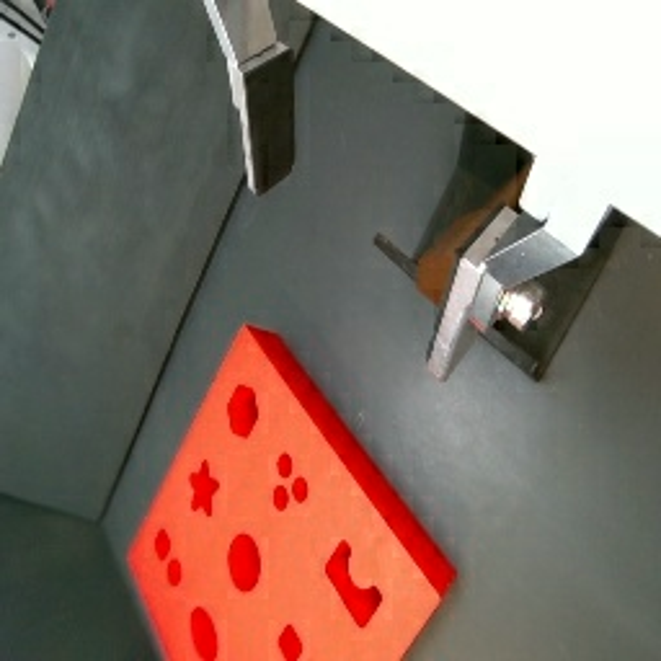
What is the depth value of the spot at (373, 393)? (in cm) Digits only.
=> 35.0
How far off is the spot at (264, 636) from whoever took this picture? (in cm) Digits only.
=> 32.3
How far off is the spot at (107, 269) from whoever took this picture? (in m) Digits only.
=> 0.444
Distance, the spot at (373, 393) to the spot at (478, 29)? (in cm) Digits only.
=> 29.0
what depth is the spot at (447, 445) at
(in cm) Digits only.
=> 31.5
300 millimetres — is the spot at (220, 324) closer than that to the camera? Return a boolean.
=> false
